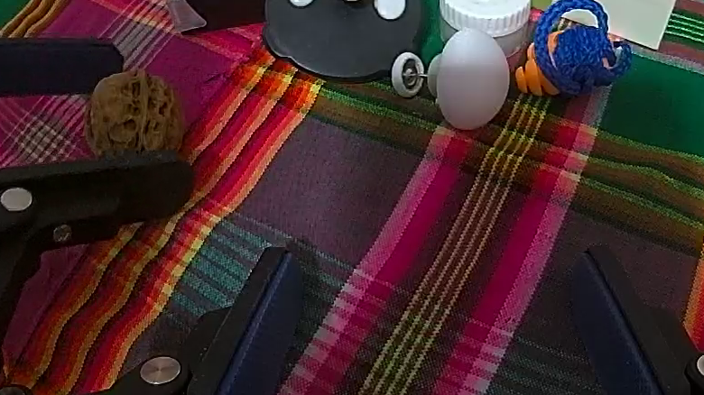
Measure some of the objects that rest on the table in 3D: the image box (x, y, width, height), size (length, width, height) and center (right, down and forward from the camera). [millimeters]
1. white egg: [436, 29, 75, 101]; [17, 17, 24]; [31, -27, 137] mm

